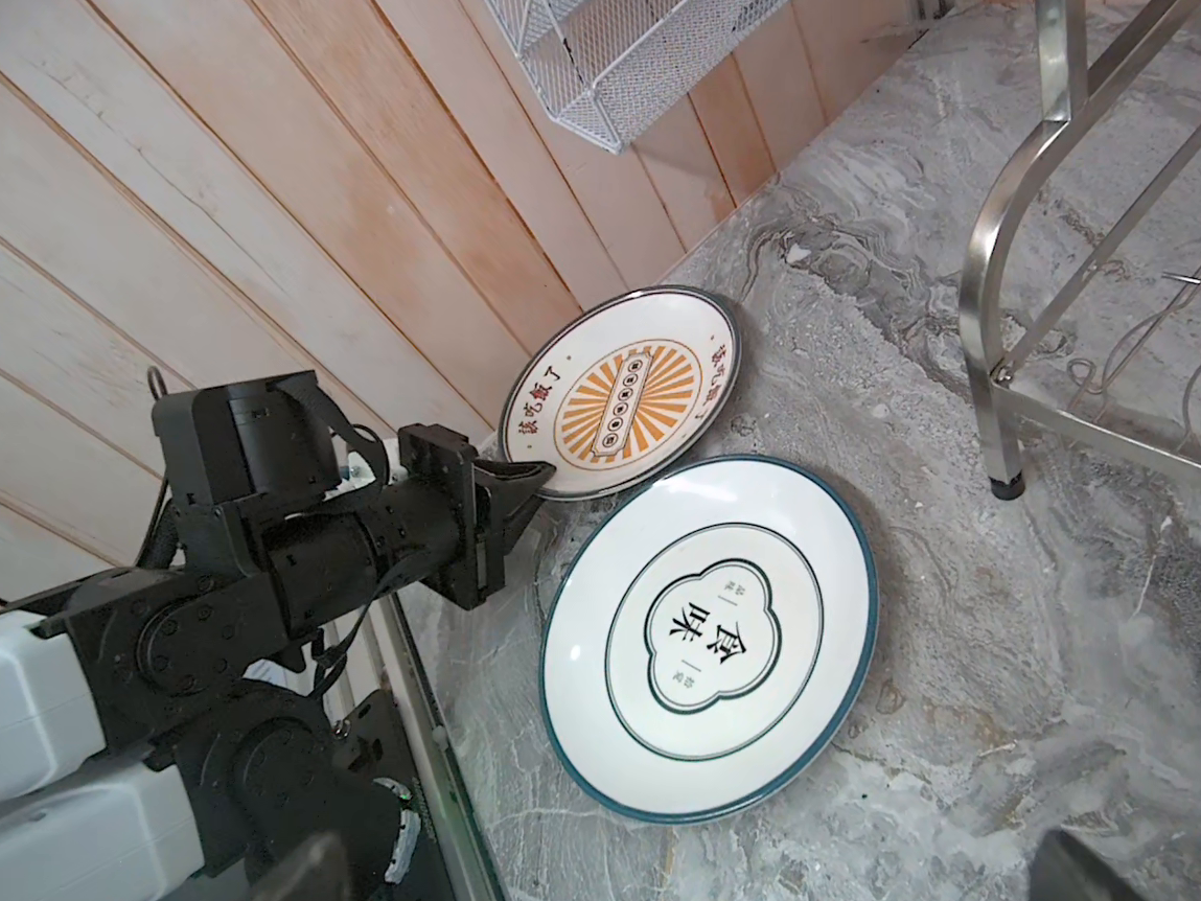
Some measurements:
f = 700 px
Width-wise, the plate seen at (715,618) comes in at 19.5 centimeters.
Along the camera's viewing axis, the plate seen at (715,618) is 39.6 centimeters out.
